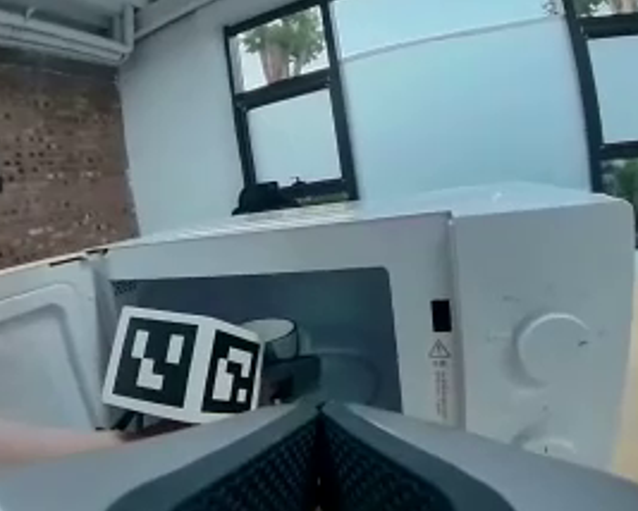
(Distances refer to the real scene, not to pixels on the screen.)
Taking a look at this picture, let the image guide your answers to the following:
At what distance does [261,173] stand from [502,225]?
9.614ft

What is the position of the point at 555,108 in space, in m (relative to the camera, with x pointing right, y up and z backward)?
(1.516, 0.931, -1.953)

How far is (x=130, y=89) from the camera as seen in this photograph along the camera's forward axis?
299.9 cm

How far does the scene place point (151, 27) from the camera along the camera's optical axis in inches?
105.03

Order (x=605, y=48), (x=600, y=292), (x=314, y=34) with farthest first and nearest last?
(x=314, y=34)
(x=605, y=48)
(x=600, y=292)

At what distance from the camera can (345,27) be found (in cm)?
238.7

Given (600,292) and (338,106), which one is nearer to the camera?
(600,292)

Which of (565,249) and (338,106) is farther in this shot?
(338,106)

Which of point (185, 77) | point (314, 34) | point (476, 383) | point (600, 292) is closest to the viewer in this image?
point (600, 292)

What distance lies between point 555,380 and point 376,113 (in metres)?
2.53

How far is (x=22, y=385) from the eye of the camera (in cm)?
26.2

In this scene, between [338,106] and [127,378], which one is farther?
[338,106]

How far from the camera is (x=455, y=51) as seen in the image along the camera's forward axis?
2.13m

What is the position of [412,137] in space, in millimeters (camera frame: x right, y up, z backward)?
(646, 819, -2375)

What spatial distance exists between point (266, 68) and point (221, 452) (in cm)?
311.0

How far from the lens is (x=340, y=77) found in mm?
2485

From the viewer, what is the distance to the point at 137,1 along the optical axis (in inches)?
98.29

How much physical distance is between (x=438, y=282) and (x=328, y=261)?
7.3 centimetres

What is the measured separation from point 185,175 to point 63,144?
3.514 ft

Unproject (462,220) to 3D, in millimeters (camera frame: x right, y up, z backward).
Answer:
(76, 18, -182)

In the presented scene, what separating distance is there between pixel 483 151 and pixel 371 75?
959 mm

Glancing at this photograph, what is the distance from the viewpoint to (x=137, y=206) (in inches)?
128.23

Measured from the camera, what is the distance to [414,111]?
2326 mm
